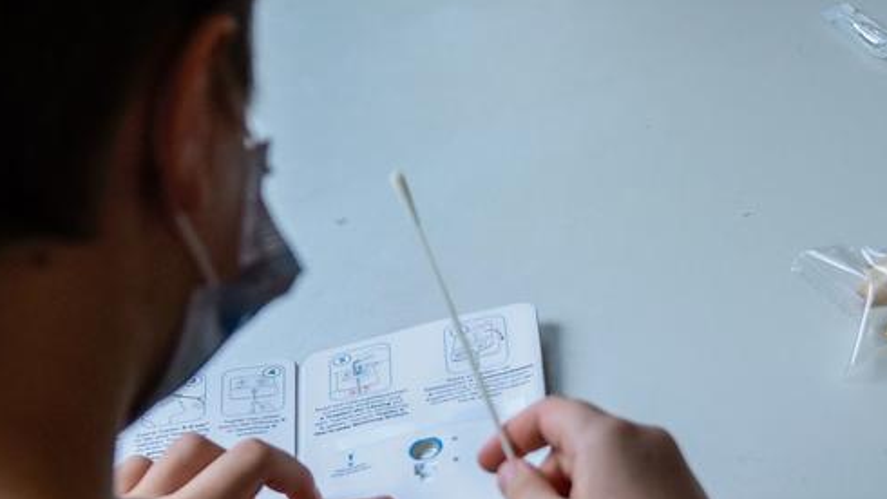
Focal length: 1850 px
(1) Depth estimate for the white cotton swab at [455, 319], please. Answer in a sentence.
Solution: Relative to the camera, the white cotton swab at [455, 319] sits at a depth of 75.3 cm.
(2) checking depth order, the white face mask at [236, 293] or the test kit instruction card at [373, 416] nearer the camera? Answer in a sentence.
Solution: When the white face mask at [236, 293] and the test kit instruction card at [373, 416] are compared by distance to the camera, the closer is the white face mask.
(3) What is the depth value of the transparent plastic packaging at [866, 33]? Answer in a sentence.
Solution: The transparent plastic packaging at [866, 33] lies at roughly 92.0 cm from the camera.
